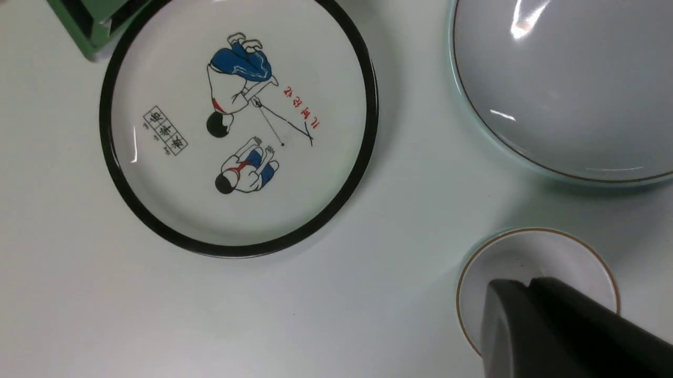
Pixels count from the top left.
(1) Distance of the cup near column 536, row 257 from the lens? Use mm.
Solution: 286 millimeters.
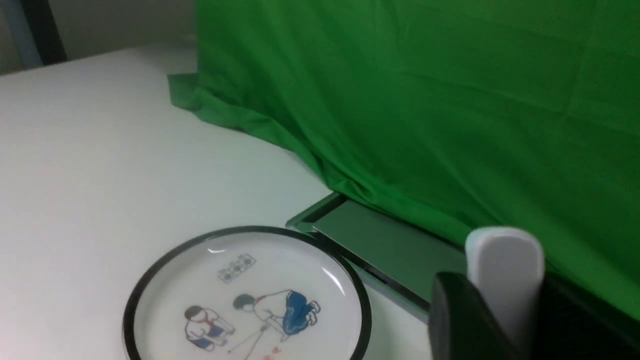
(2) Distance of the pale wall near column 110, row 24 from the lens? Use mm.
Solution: 1290 millimeters.
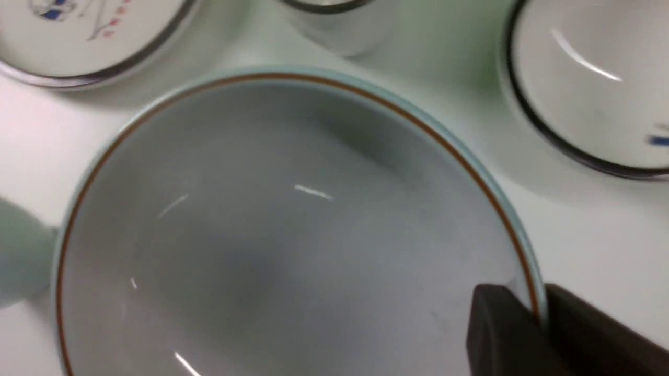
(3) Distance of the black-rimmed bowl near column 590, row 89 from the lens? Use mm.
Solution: 247 millimeters.
